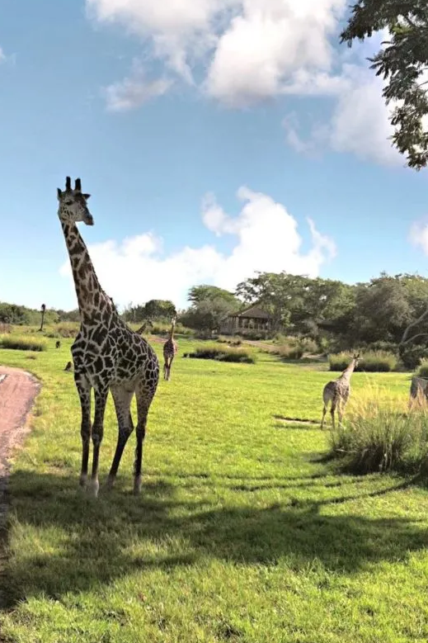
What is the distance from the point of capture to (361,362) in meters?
37.3

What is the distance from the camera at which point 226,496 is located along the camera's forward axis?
7192 mm

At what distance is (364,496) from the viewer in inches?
303

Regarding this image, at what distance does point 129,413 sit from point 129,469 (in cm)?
107

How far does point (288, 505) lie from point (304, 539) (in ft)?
4.27

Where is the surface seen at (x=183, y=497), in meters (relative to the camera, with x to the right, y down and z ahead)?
(-0.38, 2.19, 7.03)

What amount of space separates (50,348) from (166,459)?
31607 mm

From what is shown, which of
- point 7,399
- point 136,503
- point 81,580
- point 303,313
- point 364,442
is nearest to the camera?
point 81,580

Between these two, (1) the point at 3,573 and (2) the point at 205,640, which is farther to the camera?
(1) the point at 3,573

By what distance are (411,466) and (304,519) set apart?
3.45m

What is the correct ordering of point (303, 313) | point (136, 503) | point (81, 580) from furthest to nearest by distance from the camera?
point (303, 313) > point (136, 503) > point (81, 580)

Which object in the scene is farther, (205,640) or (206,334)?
(206,334)

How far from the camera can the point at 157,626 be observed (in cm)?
376

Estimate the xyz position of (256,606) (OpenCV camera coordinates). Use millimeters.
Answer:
(304, 2071, 4129)

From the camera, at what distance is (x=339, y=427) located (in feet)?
33.8

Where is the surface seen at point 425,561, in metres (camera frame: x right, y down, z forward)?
(1.96, 2.23, 5.33)

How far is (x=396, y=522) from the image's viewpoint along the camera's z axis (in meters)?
6.60

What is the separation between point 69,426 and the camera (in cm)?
1112

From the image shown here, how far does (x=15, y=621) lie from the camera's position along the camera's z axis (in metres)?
3.69

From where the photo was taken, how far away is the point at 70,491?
674cm

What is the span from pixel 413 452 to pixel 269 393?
1095 cm

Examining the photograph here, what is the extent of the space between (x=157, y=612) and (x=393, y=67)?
8756mm
